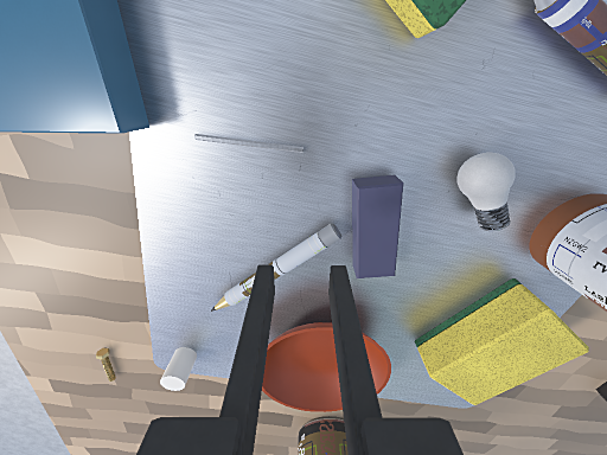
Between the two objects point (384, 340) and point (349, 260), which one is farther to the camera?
point (384, 340)

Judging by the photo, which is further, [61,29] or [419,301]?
[419,301]

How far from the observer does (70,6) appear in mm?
102

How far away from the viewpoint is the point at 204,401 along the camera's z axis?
11.15 inches

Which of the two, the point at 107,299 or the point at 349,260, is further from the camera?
the point at 107,299

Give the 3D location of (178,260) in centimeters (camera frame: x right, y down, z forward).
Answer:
(-9.6, 2.5, 19.2)

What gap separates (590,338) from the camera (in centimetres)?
23.2

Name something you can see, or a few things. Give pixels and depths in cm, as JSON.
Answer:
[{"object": "box", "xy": [66, 69], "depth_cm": 11.2}, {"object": "block", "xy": [376, 225], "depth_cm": 15.7}, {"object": "marker", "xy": [285, 263], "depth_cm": 17.8}, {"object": "bulb", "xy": [487, 188], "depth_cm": 13.7}, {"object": "cap", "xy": [179, 369], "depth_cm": 22.0}, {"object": "bowl", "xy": [314, 369], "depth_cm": 24.7}]

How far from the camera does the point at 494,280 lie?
0.199 metres

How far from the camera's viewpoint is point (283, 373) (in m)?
0.241

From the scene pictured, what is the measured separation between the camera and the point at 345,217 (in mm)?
174

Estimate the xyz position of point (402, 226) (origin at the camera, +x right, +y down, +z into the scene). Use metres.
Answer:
(0.070, 0.000, 0.178)

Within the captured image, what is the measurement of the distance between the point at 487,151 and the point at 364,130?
77 millimetres

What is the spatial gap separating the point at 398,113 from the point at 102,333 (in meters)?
0.304

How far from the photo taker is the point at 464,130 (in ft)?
0.485

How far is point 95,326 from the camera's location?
0.228m

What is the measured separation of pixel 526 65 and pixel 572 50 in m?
0.021

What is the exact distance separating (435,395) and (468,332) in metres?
0.125
